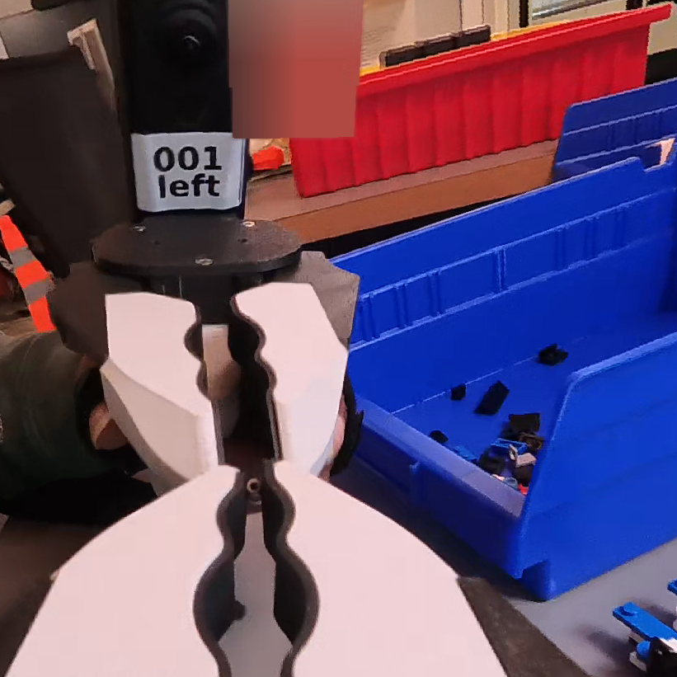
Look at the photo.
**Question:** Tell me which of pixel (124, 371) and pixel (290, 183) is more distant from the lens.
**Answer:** pixel (290, 183)

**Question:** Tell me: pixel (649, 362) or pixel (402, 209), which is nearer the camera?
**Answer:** pixel (649, 362)

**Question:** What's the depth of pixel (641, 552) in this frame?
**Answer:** 272 millimeters

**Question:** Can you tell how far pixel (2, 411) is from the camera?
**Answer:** 349 millimeters

